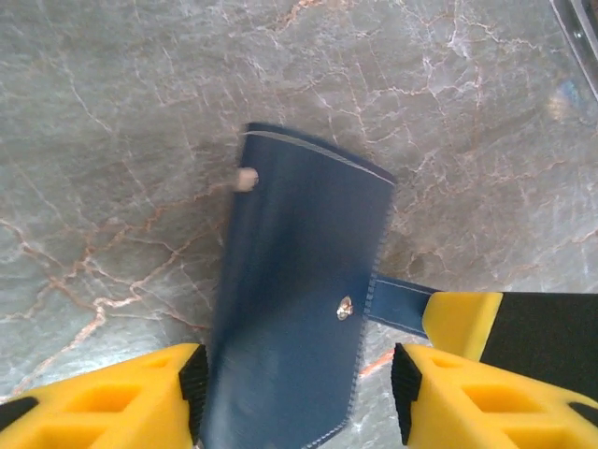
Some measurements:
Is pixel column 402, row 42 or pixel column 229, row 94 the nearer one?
Pixel column 229, row 94.
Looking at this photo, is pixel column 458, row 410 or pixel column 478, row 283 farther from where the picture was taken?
Pixel column 478, row 283.
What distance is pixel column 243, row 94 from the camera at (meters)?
About 0.135 metres.
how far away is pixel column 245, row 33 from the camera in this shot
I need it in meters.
About 0.132 metres.
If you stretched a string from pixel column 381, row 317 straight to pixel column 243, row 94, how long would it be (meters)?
About 0.106 metres.
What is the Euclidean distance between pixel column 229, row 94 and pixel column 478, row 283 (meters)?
About 0.164 metres.
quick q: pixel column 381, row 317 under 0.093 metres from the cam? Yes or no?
No.
